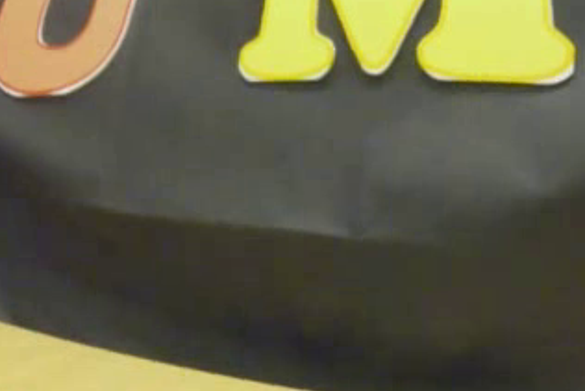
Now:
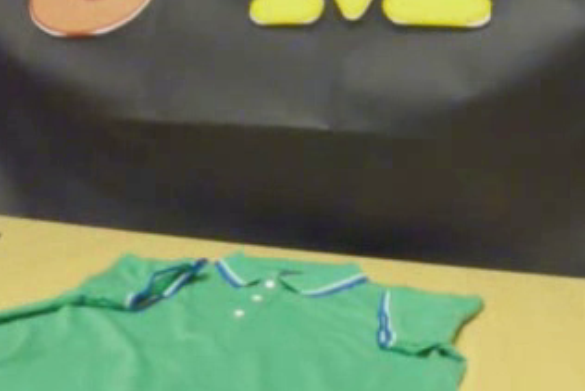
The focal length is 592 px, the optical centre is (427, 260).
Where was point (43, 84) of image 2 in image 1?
[4, 158]
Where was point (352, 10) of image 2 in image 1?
[375, 59]
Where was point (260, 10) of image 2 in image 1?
[251, 60]
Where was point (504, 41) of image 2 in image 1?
out of view
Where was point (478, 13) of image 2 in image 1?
[555, 63]
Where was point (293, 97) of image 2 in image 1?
[298, 187]
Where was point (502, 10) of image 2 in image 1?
out of view
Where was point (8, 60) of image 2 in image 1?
out of view
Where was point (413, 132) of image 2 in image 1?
[466, 240]
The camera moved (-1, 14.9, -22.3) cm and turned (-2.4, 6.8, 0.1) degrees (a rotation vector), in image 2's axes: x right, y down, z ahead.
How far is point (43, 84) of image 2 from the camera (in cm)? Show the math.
In image 1: (4, 158)
Lens distortion: too large to triangulate
Depth by eye ≈ 78.4 cm
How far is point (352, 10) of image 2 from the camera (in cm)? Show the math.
In image 1: (375, 59)
Lens distortion: too large to triangulate
Depth by eye ≈ 74.6 cm
